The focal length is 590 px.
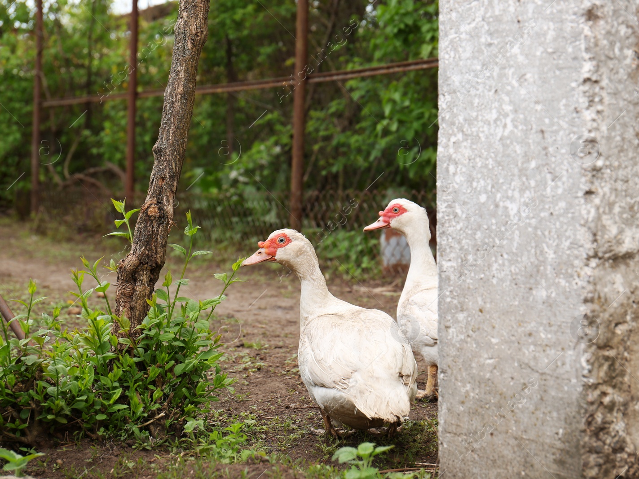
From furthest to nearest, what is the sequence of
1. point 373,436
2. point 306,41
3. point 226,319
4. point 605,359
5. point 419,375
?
1. point 306,41
2. point 226,319
3. point 419,375
4. point 373,436
5. point 605,359

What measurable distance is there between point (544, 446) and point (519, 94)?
108 cm

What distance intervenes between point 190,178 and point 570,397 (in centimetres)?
908

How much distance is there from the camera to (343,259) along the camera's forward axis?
7.00 metres

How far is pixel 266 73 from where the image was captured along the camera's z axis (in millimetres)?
10502

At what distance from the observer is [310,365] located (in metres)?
2.53

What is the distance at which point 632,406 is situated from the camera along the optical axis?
71.6 inches

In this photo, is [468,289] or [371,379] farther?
[371,379]

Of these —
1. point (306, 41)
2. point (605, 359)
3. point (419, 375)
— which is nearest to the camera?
point (605, 359)

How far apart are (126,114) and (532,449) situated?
1026cm

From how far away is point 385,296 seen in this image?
18.8 feet

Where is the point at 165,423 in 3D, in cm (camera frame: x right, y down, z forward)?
(-62, 74, 236)

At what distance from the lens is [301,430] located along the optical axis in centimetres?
272

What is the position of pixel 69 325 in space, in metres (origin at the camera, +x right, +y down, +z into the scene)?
(-1.90, 0.66, 4.45)

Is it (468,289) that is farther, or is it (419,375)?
(419,375)

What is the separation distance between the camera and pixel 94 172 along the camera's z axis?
11.8 metres

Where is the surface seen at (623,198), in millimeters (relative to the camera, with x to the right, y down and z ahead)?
(899, -121, 1738)

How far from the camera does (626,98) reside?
5.67 feet

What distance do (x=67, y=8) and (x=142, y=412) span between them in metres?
11.4

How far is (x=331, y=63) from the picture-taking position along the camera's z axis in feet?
28.5

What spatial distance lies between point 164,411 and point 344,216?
4.82m

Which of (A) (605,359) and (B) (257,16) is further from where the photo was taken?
(B) (257,16)

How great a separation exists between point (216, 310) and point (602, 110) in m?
4.12
